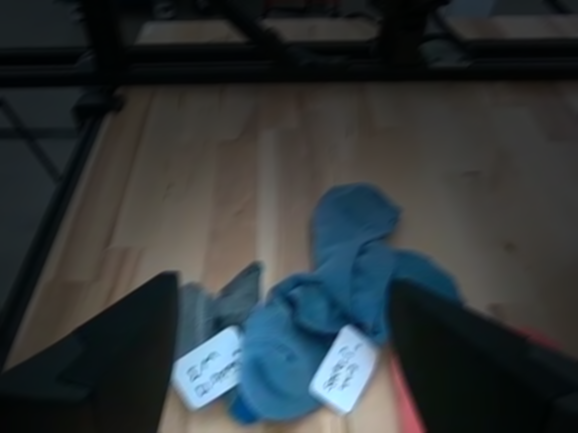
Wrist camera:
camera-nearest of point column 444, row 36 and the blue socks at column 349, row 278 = the blue socks at column 349, row 278
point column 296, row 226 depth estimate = 43 centimetres
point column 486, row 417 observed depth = 8 centimetres
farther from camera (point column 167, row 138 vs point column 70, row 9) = point column 70, row 9
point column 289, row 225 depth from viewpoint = 43 centimetres
